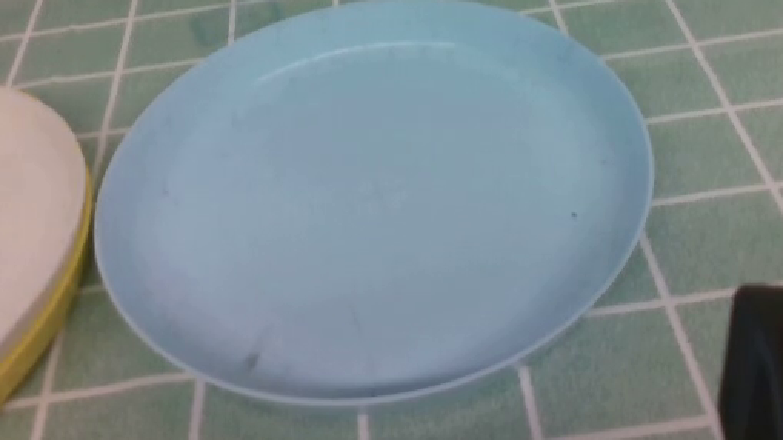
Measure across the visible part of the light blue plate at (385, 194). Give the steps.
True size ≈ 18.9 cm
Edges: (102, 270), (647, 134)
Size in the image = √((647 - 102)² + (270 - 134)²) = 562 px
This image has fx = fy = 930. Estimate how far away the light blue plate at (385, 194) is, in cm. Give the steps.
Distance = focal length × true size / size in the image = 930 × 18.9 / 562 = 31.3 cm
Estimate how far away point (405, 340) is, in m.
0.289
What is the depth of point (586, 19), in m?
0.398
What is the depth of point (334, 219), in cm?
32.7
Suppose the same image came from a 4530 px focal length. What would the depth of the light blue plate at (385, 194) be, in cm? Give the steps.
Distance = focal length × true size / size in the image = 4530 × 18.9 / 562 = 152.3 cm
